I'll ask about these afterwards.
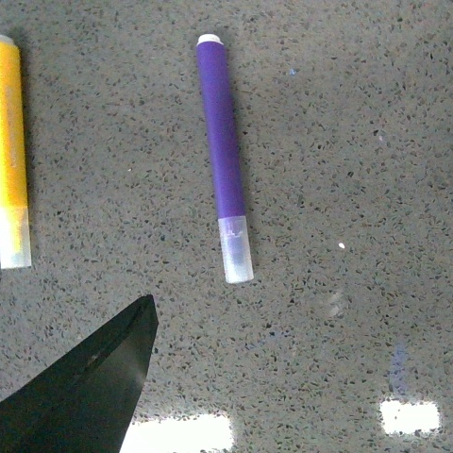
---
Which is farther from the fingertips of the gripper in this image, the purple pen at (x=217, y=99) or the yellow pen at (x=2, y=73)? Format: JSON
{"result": "yellow pen"}

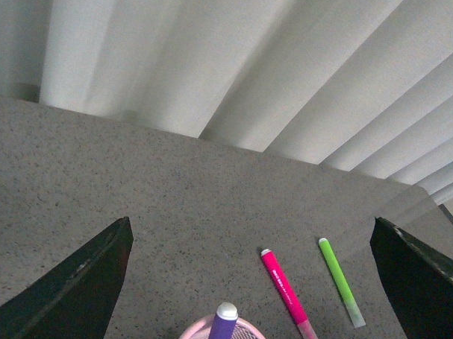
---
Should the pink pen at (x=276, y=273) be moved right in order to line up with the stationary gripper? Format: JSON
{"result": false}

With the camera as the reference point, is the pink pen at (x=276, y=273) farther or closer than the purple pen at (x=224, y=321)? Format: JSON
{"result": "farther"}

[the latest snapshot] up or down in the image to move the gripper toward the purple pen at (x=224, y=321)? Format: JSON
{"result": "down"}

